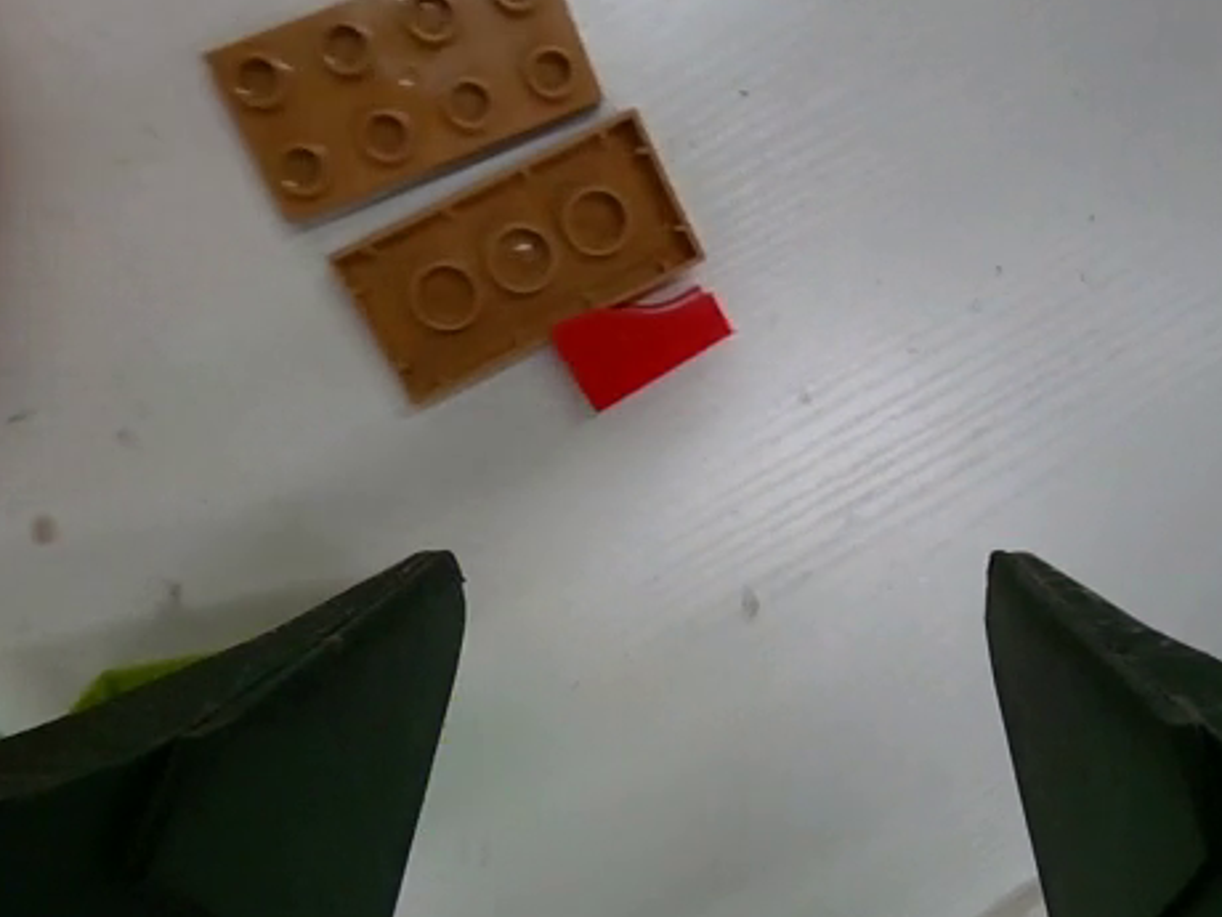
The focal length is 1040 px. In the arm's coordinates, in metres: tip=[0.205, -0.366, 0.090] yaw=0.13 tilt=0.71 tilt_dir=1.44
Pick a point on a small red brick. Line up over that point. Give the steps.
Small red brick: at (644, 349)
Where the gripper would land: (650, 464)
Error right in the picture ~ -0.003 m
Error up in the picture ~ 0.027 m
Picture right, in the arm's axes = (cos(yaw), sin(yaw)) = (cos(0.13), sin(0.13)) = (0.992, 0.130)
Picture up, in the arm's axes = (-sin(yaw), cos(yaw)) = (-0.130, 0.992)
Move = error right * picture right + error up * picture up = -0.003 * (0.992, 0.130) + 0.027 * (-0.130, 0.992) = (-0.006, 0.026) m
Goal = tip + move = (0.205, -0.366) + (-0.006, 0.026) = (0.199, -0.340) m
Distance to move = sqrt((-0.006)**2 + 0.026**2) = 0.027 m
Lined up to begin with (within 0.02 m)? 0.027 >= 0.02, so no
